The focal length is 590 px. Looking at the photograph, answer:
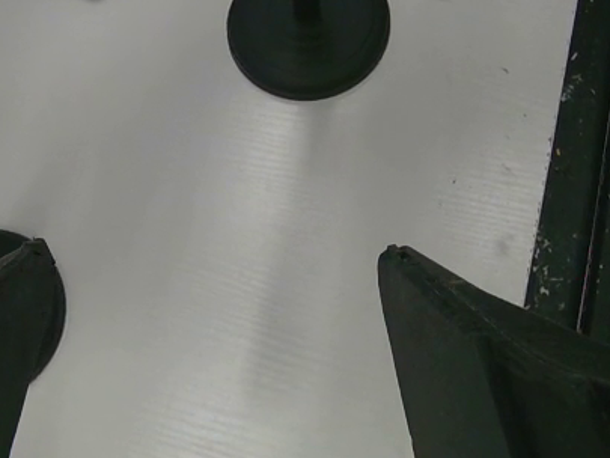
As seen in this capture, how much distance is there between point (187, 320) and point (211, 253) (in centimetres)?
4.3

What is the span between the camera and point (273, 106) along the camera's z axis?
0.389 m

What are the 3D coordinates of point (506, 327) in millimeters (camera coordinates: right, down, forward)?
(31, 15, 96)

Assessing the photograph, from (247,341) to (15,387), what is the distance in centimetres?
23.6

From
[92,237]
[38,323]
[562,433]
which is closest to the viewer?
[562,433]

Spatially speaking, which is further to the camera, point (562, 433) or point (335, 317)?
point (335, 317)

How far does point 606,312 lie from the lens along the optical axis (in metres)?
0.357

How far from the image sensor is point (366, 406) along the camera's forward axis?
1.139ft

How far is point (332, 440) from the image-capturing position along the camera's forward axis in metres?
0.344

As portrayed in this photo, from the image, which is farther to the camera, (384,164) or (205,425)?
(384,164)

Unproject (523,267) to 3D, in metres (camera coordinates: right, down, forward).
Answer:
(0.127, 0.022, 0.362)

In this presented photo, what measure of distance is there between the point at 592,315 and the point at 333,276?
0.148 metres

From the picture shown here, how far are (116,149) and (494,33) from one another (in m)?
0.263

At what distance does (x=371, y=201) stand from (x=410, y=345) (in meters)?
0.247

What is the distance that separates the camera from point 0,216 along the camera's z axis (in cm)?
37.8

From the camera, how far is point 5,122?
394mm

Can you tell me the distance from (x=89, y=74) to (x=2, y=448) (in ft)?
1.094

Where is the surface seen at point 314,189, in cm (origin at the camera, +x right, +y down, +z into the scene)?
(0.5, -2.6, 37.6)

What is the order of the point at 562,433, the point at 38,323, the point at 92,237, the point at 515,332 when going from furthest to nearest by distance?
1. the point at 92,237
2. the point at 38,323
3. the point at 515,332
4. the point at 562,433

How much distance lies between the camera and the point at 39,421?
350 mm

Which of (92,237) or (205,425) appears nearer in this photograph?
(205,425)

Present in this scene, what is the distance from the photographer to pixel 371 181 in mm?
376

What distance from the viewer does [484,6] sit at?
0.399 meters
